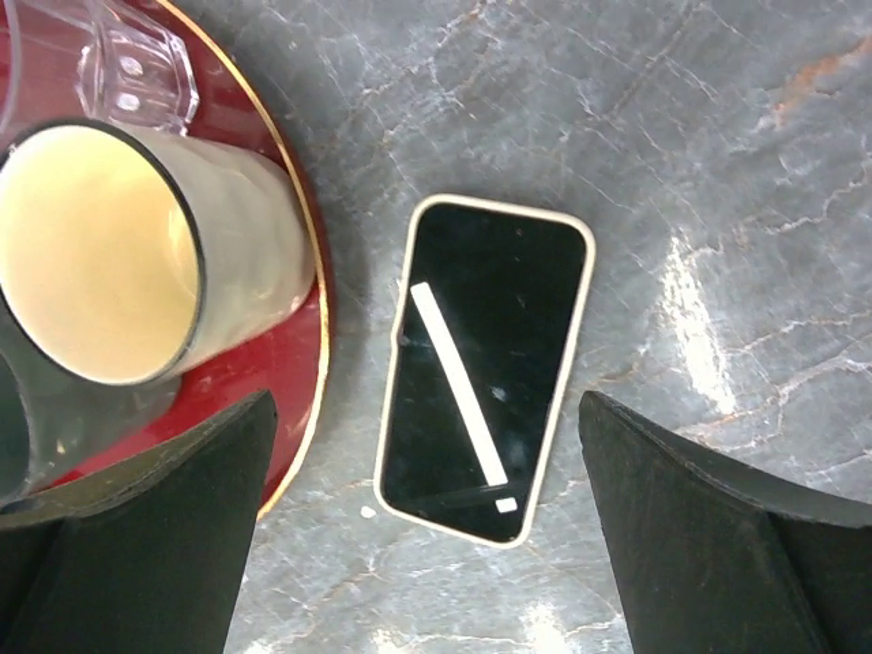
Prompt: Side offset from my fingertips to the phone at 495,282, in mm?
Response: 28 right

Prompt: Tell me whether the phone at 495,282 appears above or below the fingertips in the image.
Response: above

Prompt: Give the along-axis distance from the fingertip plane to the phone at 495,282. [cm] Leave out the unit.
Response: 7.4

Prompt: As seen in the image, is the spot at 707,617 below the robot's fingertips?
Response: yes

